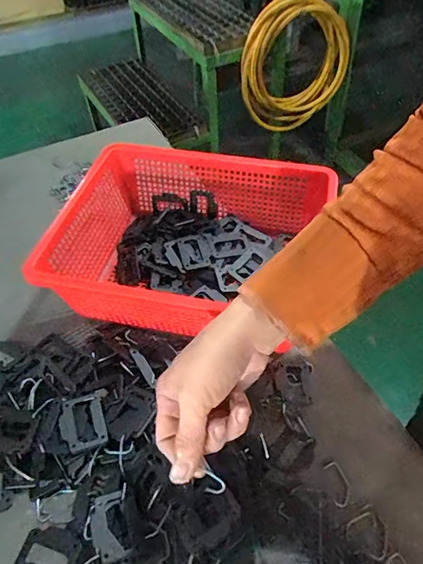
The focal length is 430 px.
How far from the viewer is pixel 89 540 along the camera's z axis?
37.0cm

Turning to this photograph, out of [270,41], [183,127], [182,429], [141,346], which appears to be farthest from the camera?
[183,127]

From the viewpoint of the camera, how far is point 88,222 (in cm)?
52.9

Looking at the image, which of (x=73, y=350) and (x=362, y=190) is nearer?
(x=362, y=190)

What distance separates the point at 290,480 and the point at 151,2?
1.525 metres

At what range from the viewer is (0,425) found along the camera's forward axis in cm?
41.9

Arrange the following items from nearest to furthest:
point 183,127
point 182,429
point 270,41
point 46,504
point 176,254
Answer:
point 182,429 < point 46,504 < point 176,254 < point 270,41 < point 183,127

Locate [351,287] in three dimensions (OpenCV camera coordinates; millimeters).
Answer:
(98, 4, 302)

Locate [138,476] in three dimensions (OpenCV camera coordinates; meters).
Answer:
(-0.065, 0.172, 0.389)

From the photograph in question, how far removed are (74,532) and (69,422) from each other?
3.53 inches

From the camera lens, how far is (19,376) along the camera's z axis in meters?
0.453

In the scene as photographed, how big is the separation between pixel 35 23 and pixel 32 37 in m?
0.108

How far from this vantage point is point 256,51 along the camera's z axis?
131.4 cm

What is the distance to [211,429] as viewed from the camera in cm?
29.7

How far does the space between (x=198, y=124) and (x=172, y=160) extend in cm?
97.8

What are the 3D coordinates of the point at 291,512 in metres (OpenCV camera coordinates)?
(0.070, 0.200, 0.378)

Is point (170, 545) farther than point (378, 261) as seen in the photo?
Yes

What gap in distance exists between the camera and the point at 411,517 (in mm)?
377

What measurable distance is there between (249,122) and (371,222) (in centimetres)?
141.7

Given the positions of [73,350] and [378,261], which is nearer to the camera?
[378,261]

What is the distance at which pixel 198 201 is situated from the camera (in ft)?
1.954

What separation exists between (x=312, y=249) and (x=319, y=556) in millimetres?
253

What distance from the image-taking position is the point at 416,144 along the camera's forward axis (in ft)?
0.958
